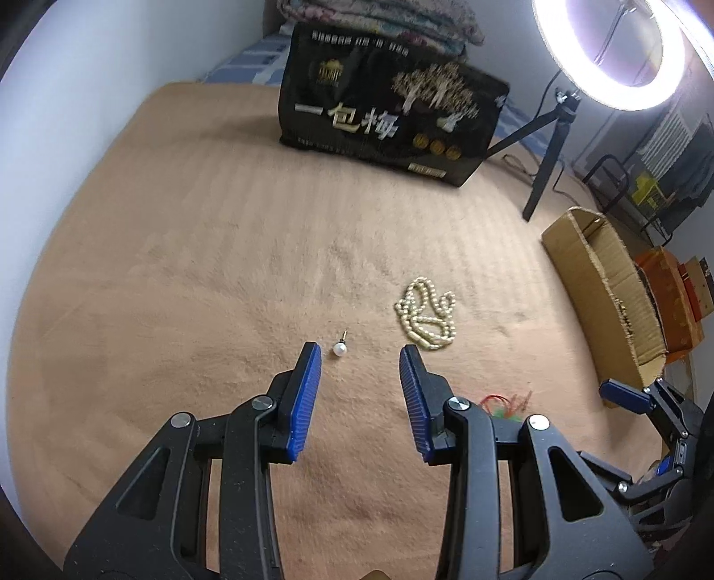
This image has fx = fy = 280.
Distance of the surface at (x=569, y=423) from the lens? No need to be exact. 7 in
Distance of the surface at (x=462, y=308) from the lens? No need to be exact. 9 in
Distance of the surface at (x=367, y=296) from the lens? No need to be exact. 8 in
